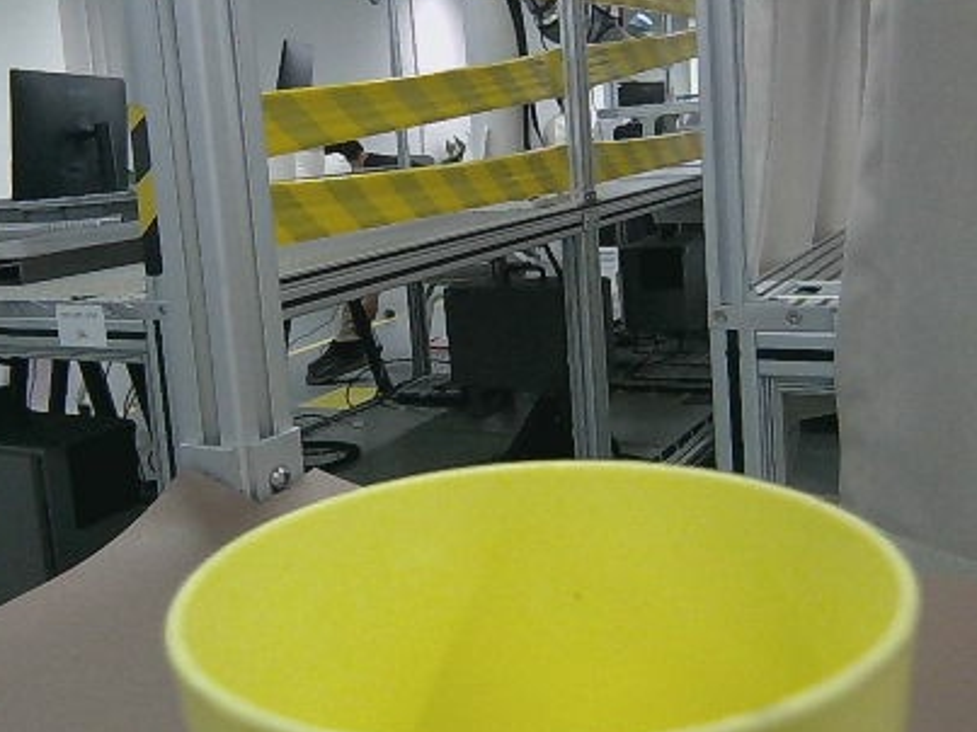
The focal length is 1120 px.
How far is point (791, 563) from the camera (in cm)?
13.6
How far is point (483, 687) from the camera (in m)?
0.16
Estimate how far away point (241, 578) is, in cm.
13.4
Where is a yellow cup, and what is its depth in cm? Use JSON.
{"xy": [544, 658], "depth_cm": 15.6}
